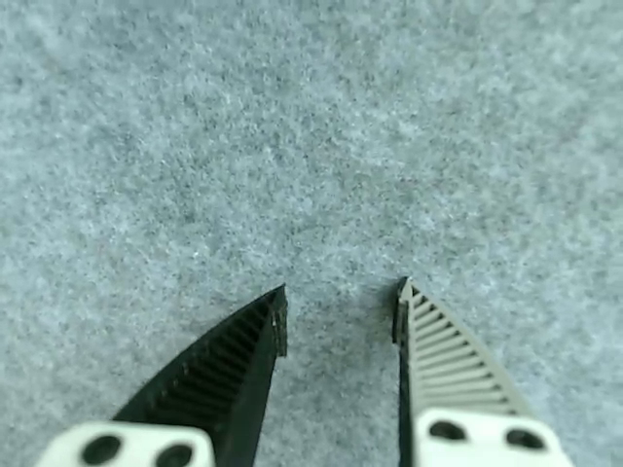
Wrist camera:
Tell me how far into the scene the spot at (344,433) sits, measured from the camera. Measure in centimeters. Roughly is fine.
17 cm

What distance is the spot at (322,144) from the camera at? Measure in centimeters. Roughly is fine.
15 cm

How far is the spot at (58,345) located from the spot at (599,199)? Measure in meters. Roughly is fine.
0.20 m

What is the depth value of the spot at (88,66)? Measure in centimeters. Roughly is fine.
15 cm

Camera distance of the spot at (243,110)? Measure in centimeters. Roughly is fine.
15 cm

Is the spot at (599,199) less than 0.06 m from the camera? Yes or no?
No

